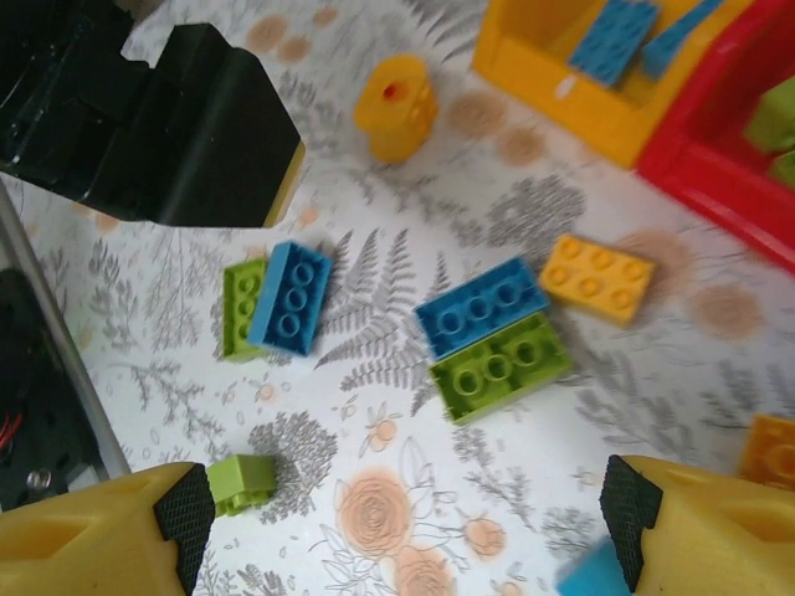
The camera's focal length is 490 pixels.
Rejecting the object shown higher in the frame, which of the orange brick near <596, 277> or the small green brick near <242, 479> would be chosen? The small green brick
If I crop a thin strip at a time from the left side, which of the small green brick near <242, 479> or the orange brick near <596, 277> stays in the picture longer? The orange brick
Suppose a coordinate system puts the blue brick near <483, 304> at a higher x than the small green brick near <242, 479>. Toward which image side, left or right, does x increase? Right
For someone looking through this camera's viewfinder, is the orange brick near <596, 277> on their right or left? Right
